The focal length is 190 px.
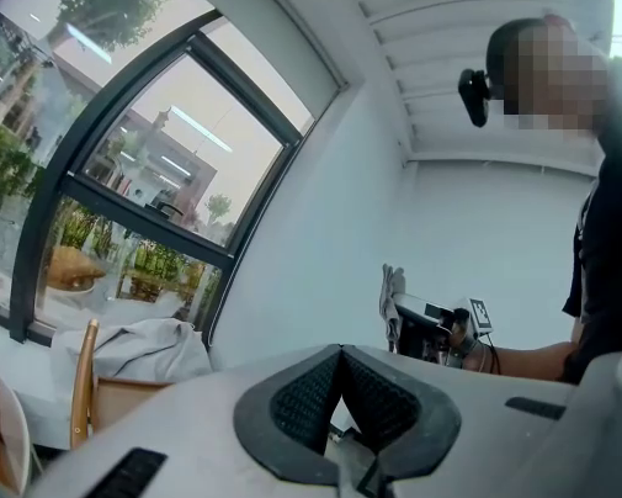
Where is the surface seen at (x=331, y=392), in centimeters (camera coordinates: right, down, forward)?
(1.0, 8.2, 8.9)

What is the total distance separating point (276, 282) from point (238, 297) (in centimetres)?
20.4

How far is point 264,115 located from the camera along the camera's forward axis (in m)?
0.932

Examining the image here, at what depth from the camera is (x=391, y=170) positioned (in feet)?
5.054

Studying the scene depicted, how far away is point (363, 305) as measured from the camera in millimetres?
1410

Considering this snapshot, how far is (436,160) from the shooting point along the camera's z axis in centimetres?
160.7

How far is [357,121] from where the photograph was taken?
3.560 feet

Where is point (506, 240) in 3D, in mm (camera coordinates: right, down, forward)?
(1493, -80, 981)

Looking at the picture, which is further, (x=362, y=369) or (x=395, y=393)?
(x=362, y=369)

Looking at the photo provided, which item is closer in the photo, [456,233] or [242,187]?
[242,187]

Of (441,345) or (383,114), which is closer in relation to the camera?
(441,345)

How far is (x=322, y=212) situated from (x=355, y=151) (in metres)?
0.511

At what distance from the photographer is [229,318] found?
0.840 metres

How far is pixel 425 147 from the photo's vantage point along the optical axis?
161.8 cm

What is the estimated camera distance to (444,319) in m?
0.221

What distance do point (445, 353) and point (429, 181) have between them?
1.845m

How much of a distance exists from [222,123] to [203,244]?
2.002 ft

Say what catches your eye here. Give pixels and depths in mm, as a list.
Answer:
- cloth (393, 295): 248 mm
